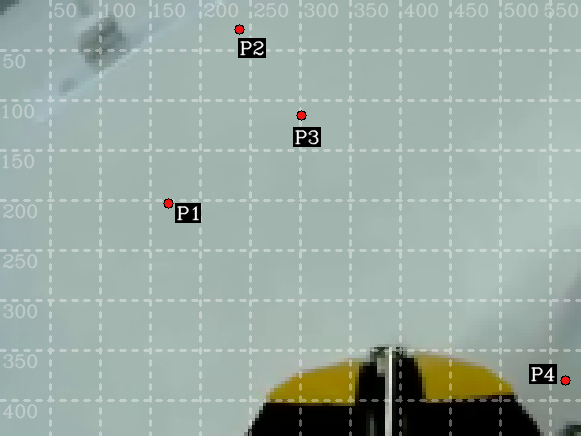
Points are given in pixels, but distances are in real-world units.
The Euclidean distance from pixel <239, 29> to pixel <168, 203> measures 14.3 cm.
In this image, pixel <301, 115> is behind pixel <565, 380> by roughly 9.1 cm.
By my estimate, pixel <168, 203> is 18.2 cm from the camera.
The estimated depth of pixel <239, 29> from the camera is 25.4 cm.
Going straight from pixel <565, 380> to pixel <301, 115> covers 16.2 cm.
